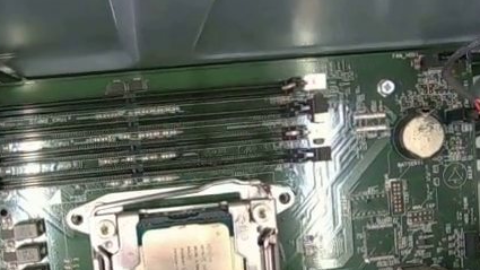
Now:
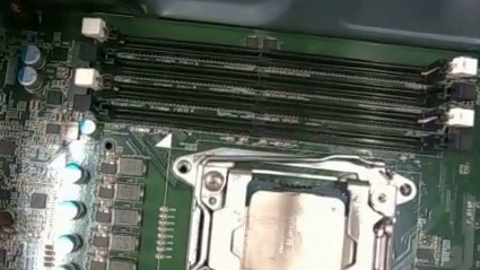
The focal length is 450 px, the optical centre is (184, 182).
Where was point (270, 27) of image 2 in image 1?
[134, 68]
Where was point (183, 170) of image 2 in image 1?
[77, 221]
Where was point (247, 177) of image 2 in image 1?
[136, 219]
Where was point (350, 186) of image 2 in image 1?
[231, 209]
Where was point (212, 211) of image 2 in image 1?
[111, 255]
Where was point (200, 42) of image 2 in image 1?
[67, 98]
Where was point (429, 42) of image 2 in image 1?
[285, 55]
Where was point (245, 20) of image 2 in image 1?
[107, 67]
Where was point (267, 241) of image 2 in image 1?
out of view
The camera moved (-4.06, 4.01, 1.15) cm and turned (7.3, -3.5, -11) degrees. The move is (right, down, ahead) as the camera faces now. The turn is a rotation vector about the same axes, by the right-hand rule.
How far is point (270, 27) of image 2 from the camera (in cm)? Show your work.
In image 1: (134, 68)
Lens distortion: small
With the camera's turn undone = (134, 68) rotated by (-7.3, 3.5, 11) degrees = (179, 123)
Disparity in y = 123 - 27 = 96 px
Pixels from centre = 123 - 182 = -59 px
Depth = (focal length * move down - pixels from centre * move ahead) / disparity = (450 * 4.01 - (-59) * 1.15) / 96 = (1804.5 - (-67.85)) / 96 = 1872.35 / 96 = 19.5 cm
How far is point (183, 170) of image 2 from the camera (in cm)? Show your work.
In image 1: (77, 221)
Lens distortion: small
With the camera's turn undone = (77, 221) rotated by (-7.3, 3.5, 11) degrees = (93, 260)
Disparity in x = 93 - 183 = -90 px
Pixels from centre = 93 - 184 = -91 px
Depth = (focal length * move right - pixels from centre * move ahead) / disparity = (450 * (-4.06) - (-91) * 1.15) / (-90) = (-1827 - (-104.65)) / (-90) = -1722.35 / (-90) = 19.1 cm
